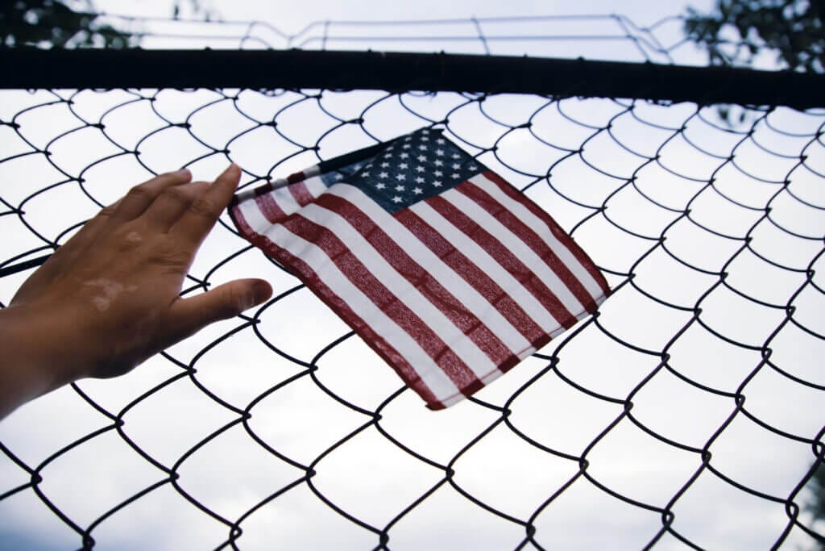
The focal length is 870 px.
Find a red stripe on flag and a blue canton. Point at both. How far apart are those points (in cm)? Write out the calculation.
Red stripe on flag: at (340, 309), depth ≈ 56.7 cm
Blue canton: at (408, 169), depth ≈ 66.5 cm
Gap in the image plane ≈ 11.1 cm
Depth gap = 66.5 - 56.7 = 9.8 cm
Distance = √(gap in the image plane² + depth gap²) = √(11.1² + 9.8²) = 14.8 cm
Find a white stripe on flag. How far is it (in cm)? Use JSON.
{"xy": [436, 267], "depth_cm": 60.3}
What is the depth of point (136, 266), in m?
0.470
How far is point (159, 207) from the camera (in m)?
0.500
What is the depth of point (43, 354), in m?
0.426
